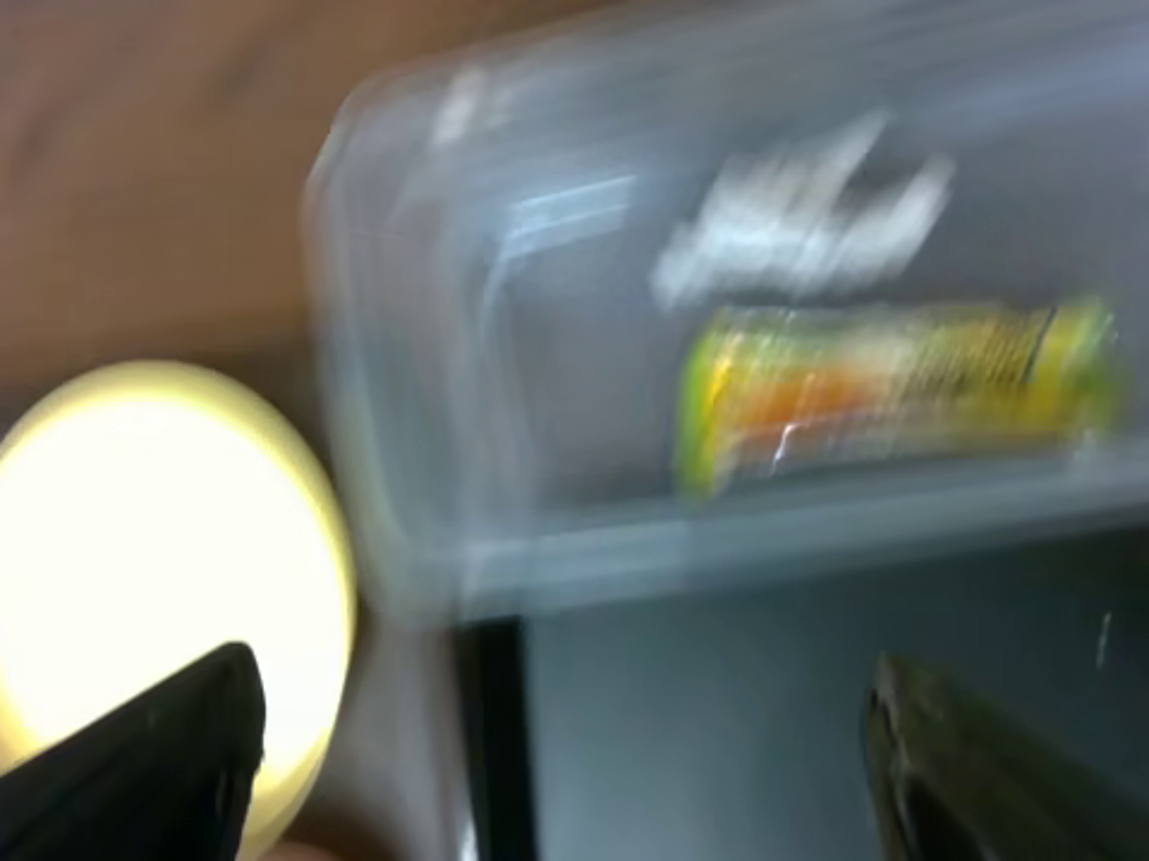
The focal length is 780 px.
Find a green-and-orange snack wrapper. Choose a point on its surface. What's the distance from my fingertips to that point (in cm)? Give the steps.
Where the fingertips would meet: at (551, 712), depth ≈ 9.5 cm
Green-and-orange snack wrapper: at (896, 391), depth ≈ 24.3 cm
Forward = object depth - fingertip depth = 24.3 - 9.5 = 14.8 cm
Right of the fingertips ≈ 10.8 cm
Down from the fingertips ≈ -4.6 cm
Total distance = sqrt(forward^2 + right^2 + down^2) = sqrt(14.8^2 + 10.8^2 + (-4.6)^2) = 18.9 cm
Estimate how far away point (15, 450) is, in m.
0.329
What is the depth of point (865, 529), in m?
0.271
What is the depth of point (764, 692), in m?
0.278
